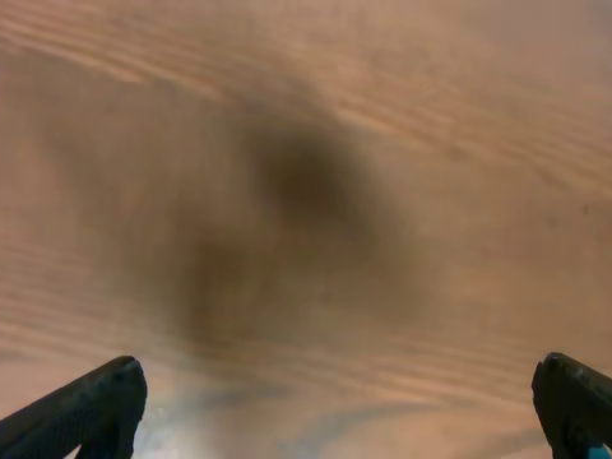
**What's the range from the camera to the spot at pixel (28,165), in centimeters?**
26.4 centimeters

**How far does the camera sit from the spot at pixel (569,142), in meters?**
0.343 meters

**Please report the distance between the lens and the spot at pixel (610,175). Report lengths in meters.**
0.340 meters

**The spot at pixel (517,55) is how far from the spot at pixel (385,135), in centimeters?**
16.6 centimeters

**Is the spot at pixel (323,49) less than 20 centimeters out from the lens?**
no

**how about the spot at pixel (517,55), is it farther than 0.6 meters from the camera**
no

